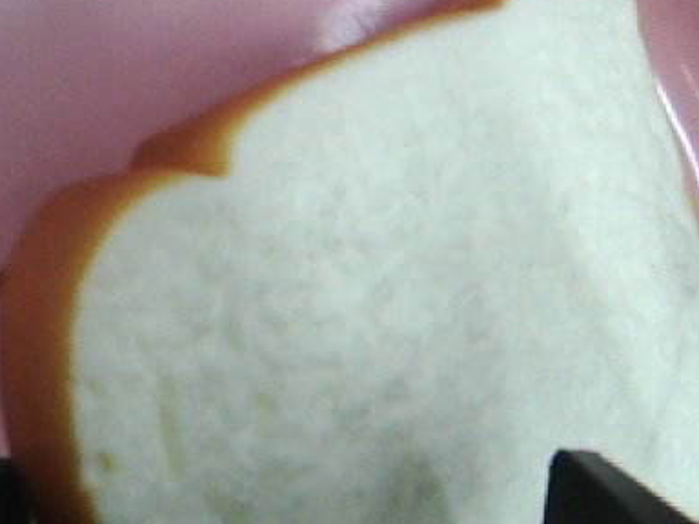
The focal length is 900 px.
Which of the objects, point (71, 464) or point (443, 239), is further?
point (443, 239)

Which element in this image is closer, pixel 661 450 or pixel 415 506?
pixel 415 506

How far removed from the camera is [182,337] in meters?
0.11

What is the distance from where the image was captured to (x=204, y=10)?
0.16 metres

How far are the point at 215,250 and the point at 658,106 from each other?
10.2 cm

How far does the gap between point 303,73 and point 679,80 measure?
86mm

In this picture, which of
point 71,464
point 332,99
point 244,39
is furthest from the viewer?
point 244,39

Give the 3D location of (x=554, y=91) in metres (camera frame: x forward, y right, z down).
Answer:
(0.160, 0.035, -0.029)

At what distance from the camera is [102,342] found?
0.10 metres

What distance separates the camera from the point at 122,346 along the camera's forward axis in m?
0.10

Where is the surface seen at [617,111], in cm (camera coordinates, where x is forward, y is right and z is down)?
(16.8, 4.8, -2.7)

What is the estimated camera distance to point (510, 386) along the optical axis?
0.490 feet

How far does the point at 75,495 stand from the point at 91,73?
0.08 m

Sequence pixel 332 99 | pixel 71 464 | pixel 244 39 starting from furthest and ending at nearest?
pixel 244 39, pixel 332 99, pixel 71 464

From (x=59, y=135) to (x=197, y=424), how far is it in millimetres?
64

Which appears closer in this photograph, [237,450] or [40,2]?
[237,450]

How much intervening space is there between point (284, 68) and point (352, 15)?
16mm

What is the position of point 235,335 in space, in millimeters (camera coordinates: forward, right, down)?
(115, -15, 10)

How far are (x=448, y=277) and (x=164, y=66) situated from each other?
61 millimetres

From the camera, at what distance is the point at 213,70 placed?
159mm

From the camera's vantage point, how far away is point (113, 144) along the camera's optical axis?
153 mm

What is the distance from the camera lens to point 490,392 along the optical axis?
0.15 m

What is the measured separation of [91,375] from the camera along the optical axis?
10.2cm
